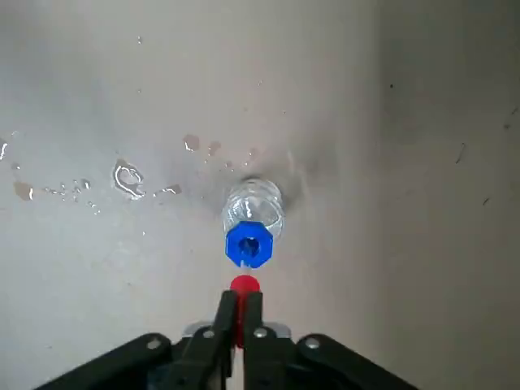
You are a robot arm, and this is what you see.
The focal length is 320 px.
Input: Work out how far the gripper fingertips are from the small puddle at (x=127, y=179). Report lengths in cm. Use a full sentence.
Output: Right now, the small puddle at (x=127, y=179) is 23.3 centimetres from the gripper tips.
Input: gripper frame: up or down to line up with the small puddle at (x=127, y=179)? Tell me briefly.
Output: It's up.
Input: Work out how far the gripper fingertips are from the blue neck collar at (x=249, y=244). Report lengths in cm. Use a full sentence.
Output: Right now, the blue neck collar at (x=249, y=244) is 8.5 centimetres from the gripper tips.
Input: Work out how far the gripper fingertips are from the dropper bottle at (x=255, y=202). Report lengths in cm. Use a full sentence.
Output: Right now, the dropper bottle at (x=255, y=202) is 12.5 centimetres from the gripper tips.
